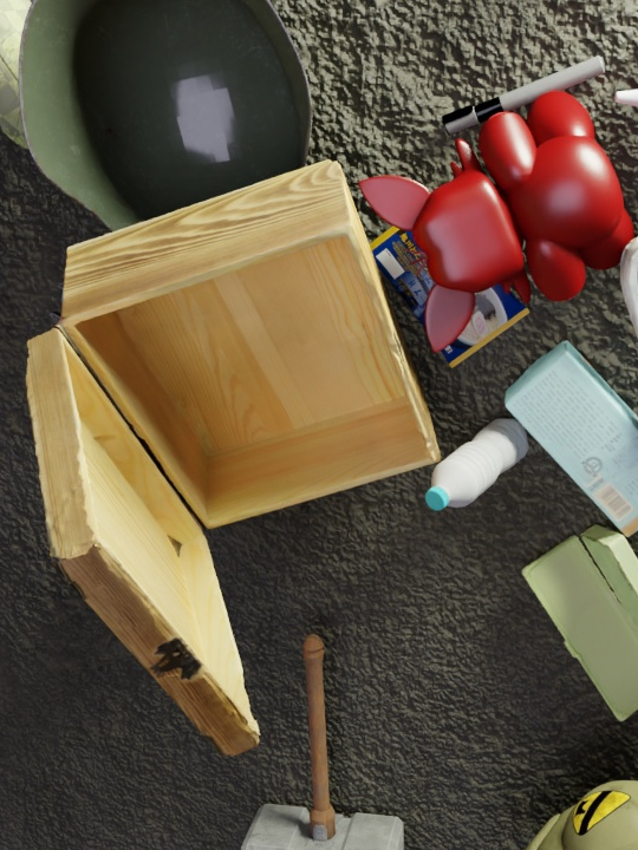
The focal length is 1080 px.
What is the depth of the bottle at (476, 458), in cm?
96.2
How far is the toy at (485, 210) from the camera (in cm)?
88.8
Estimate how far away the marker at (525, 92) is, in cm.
91.0
